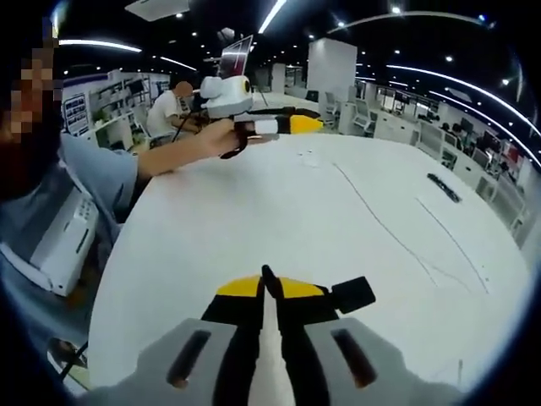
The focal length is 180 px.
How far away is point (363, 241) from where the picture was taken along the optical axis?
0.742 feet

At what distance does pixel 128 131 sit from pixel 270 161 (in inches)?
164.60

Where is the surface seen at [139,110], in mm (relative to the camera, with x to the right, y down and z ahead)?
(-1789, -1255, 1721)

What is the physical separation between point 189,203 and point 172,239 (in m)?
0.082

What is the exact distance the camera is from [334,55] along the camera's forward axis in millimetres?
3324

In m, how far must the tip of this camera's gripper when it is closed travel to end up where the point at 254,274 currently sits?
0.069

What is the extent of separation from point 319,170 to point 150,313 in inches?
15.96

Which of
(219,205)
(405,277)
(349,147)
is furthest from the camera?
(349,147)

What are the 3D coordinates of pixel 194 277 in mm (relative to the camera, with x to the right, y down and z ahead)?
(-85, 85, 177)

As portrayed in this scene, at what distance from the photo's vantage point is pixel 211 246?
214 mm

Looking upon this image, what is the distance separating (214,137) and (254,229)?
17.9 cm

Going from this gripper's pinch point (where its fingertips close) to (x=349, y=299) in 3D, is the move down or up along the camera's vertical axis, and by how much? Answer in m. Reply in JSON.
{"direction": "down", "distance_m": 0.050}

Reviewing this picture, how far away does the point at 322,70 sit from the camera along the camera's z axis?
3600 millimetres

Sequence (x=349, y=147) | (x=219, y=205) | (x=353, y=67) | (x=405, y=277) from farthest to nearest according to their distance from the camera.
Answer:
(x=353, y=67), (x=349, y=147), (x=219, y=205), (x=405, y=277)

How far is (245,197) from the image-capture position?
30.1 cm

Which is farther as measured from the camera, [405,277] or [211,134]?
[211,134]

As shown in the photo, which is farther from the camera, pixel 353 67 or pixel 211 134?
pixel 353 67

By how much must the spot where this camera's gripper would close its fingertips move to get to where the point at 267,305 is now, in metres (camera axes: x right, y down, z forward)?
(-0.013, 0.048, 0.029)

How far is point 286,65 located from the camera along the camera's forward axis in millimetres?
4401

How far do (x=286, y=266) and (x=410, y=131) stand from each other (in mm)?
2899

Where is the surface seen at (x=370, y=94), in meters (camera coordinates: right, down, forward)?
(3.164, -3.375, 4.196)

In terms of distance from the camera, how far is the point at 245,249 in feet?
0.706

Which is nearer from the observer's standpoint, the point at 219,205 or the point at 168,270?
the point at 168,270

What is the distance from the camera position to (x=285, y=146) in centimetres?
51.9

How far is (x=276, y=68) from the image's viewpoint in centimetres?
452.4

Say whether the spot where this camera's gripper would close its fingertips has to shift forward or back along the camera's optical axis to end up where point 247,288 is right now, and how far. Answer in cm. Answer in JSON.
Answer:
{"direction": "back", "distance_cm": 3.5}

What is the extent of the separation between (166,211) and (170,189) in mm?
66
